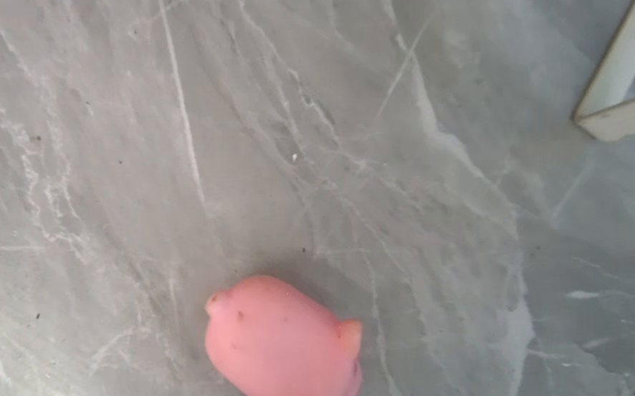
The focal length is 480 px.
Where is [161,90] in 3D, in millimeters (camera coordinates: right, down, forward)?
(-47, -30, 141)

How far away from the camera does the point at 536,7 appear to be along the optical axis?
182mm

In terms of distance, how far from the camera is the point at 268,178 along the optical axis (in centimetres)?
14.8

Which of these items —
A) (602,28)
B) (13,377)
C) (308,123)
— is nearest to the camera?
(13,377)

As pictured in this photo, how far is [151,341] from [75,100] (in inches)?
2.73

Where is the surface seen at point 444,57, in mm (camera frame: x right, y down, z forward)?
(39, -42, 170)

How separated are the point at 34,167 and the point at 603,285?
184 millimetres

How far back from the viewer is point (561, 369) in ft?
0.554

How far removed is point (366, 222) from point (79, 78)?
95 millimetres

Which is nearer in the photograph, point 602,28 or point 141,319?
point 141,319

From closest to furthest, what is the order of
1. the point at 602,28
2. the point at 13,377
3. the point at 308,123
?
1. the point at 13,377
2. the point at 308,123
3. the point at 602,28

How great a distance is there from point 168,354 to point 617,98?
0.548ft

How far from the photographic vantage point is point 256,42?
152 millimetres

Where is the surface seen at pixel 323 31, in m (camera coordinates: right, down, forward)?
(0.000, -0.048, 0.159)

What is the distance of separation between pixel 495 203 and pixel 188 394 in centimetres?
11.3

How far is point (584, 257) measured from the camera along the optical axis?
0.176 meters

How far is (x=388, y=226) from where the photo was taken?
15.7cm

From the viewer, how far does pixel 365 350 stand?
5.91 inches

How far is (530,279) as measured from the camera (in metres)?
0.169

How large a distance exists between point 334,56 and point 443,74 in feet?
0.120

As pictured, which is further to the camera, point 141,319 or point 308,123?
point 308,123

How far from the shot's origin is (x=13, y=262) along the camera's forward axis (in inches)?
4.83

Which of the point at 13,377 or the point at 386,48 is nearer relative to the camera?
the point at 13,377
